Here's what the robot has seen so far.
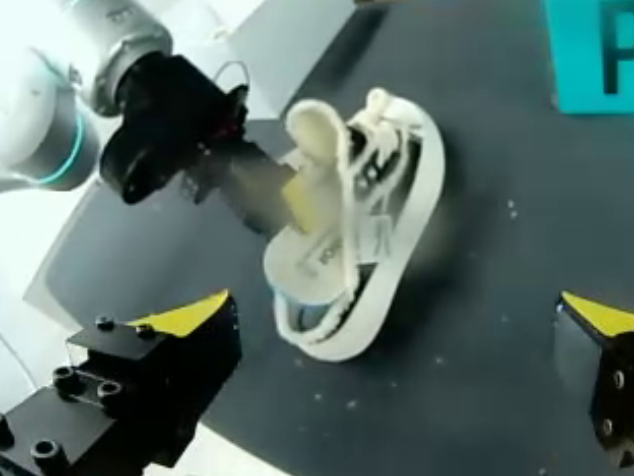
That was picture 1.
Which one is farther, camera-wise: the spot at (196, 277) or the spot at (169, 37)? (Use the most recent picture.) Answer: spot at (196, 277)
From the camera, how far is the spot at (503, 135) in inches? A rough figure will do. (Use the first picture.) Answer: 15
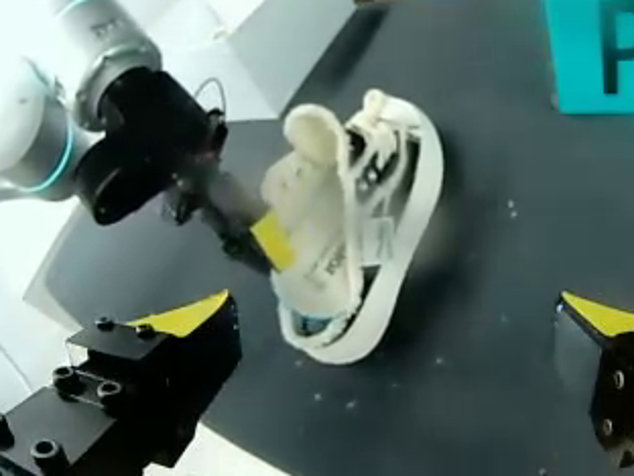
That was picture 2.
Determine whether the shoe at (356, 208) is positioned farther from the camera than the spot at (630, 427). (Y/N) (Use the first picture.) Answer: Y
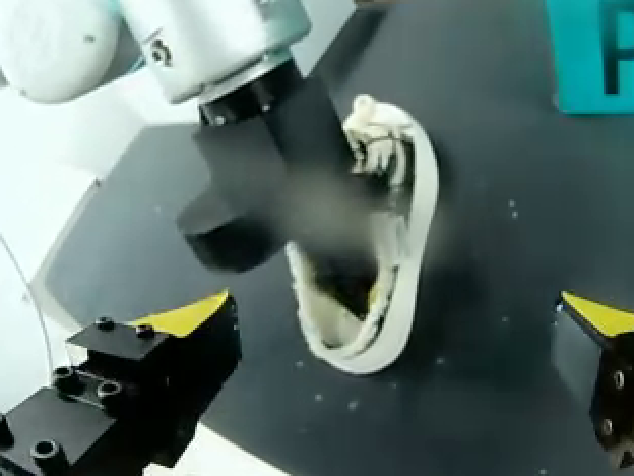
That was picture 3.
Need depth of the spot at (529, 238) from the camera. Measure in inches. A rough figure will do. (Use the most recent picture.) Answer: 12
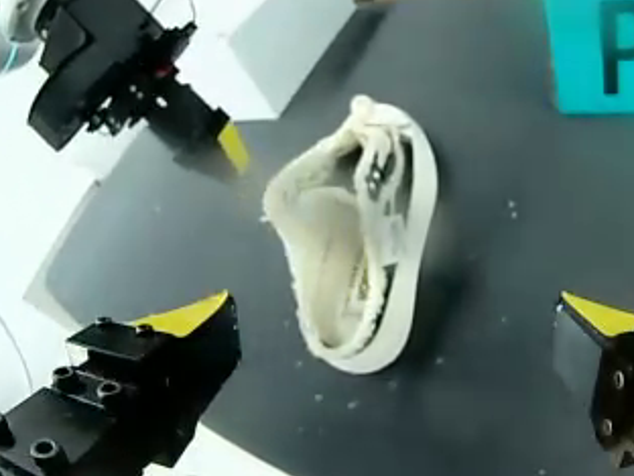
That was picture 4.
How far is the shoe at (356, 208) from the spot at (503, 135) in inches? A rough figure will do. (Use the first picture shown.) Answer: 7
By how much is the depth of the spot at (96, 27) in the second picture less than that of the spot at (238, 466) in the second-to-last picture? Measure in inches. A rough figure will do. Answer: 5
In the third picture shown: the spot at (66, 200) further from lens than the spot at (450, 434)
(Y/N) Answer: Y
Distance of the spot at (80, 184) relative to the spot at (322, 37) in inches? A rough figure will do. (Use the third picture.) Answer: 39
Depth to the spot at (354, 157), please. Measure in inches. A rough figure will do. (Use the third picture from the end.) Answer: 13
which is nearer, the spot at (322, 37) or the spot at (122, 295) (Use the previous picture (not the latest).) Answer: spot at (122, 295)
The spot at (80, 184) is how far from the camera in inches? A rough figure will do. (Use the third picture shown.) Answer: 48
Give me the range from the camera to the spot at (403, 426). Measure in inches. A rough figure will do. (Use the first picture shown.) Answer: 11
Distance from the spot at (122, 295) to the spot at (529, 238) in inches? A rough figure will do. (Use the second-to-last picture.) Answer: 19
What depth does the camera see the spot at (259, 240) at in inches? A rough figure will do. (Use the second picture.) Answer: 12
